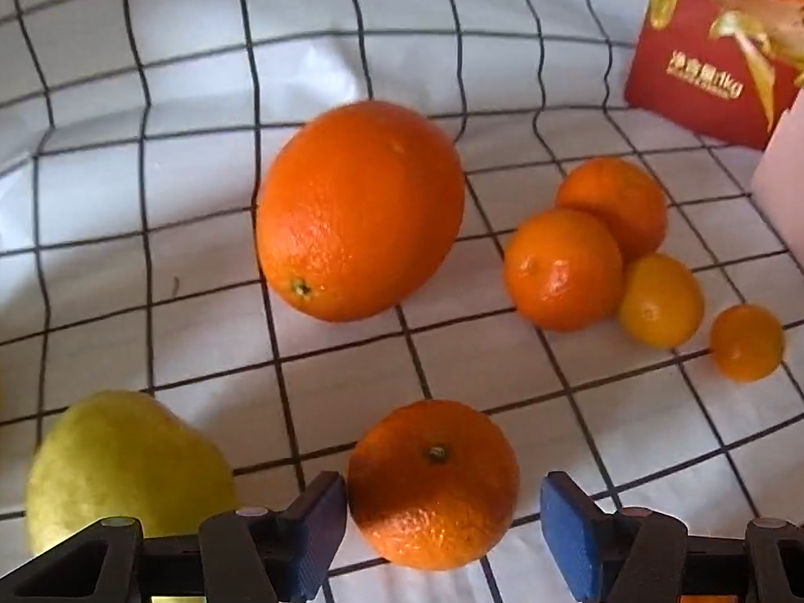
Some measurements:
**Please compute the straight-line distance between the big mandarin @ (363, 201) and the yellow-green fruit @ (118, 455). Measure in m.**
0.100 metres

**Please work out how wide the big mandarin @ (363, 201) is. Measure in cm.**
6.4 centimetres

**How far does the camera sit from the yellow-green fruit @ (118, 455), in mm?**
128 millimetres

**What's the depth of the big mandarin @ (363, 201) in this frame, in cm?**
17.9 centimetres

